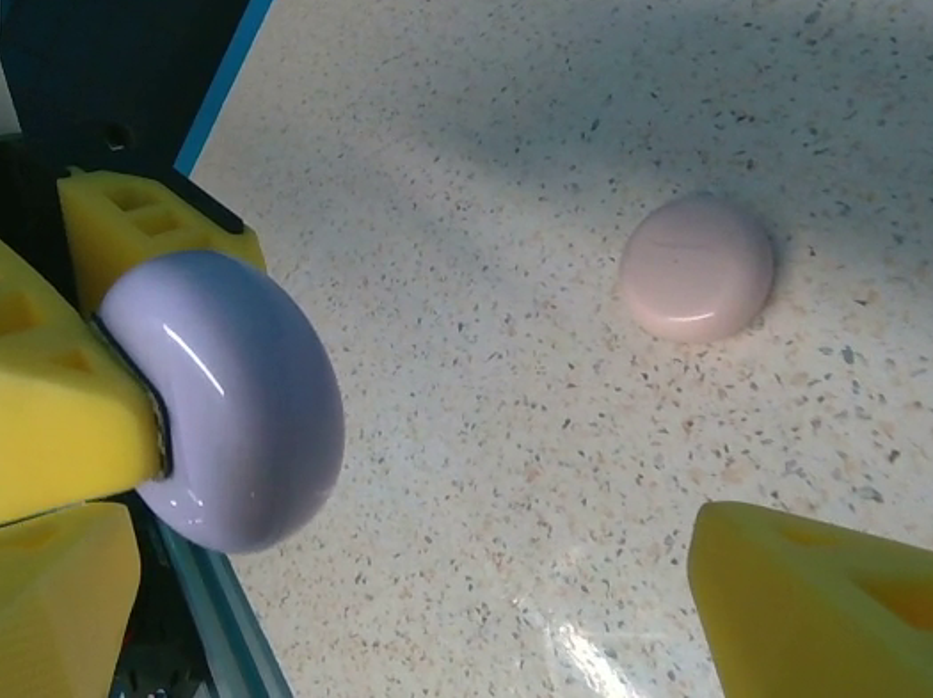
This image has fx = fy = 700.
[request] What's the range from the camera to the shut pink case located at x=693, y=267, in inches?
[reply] Approximately 8.7 inches.
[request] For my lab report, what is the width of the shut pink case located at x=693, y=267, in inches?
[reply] Approximately 1.9 inches.
